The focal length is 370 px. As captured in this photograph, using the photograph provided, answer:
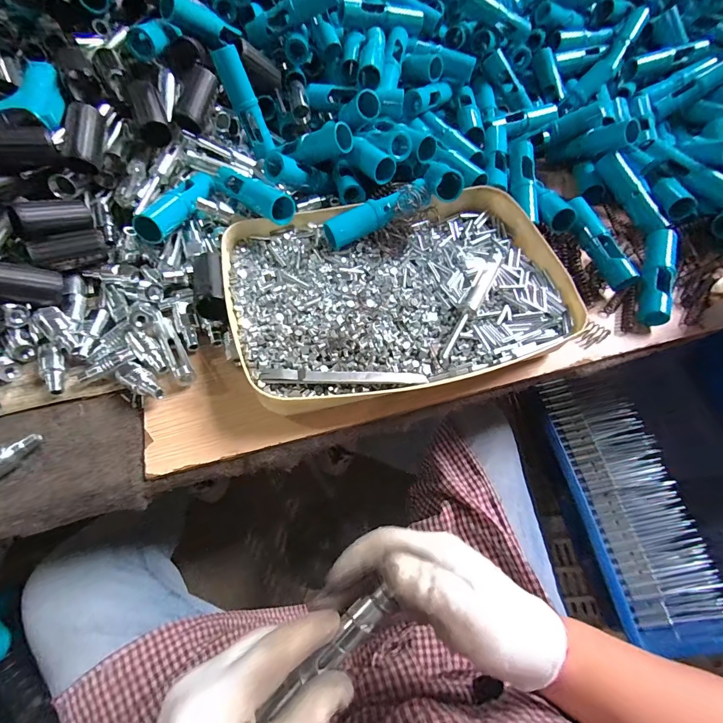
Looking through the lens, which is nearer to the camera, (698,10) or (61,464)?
(61,464)

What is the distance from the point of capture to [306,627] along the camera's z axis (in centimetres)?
22.2

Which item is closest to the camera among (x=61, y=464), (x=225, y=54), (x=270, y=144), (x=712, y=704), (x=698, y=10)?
(x=712, y=704)

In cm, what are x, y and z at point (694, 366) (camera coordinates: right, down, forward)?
(52.5, 0.8, 59.0)

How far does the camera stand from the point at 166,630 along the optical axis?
39.1 cm

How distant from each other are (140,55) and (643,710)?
71.4 centimetres

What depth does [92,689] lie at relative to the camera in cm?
35.5

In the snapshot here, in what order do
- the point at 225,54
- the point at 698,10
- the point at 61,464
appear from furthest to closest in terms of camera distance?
the point at 698,10, the point at 225,54, the point at 61,464

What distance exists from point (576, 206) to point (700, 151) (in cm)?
22.4

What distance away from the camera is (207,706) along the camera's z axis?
187 mm

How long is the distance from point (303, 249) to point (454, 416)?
30.4 centimetres

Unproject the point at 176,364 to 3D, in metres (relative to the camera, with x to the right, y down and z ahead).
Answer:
(-0.172, 0.003, 0.349)

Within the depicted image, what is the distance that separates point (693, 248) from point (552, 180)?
0.682ft

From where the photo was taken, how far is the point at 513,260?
0.418 m

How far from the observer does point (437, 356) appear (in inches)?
13.30

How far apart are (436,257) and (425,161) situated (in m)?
0.124

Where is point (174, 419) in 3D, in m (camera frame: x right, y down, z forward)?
(-0.168, 0.052, 0.337)

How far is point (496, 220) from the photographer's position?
0.448 metres

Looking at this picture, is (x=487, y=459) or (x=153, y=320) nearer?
(x=153, y=320)

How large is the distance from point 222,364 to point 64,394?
0.472ft

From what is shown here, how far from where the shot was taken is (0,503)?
1.004ft

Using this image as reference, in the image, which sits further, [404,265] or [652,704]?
[404,265]

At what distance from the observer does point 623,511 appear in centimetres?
53.3
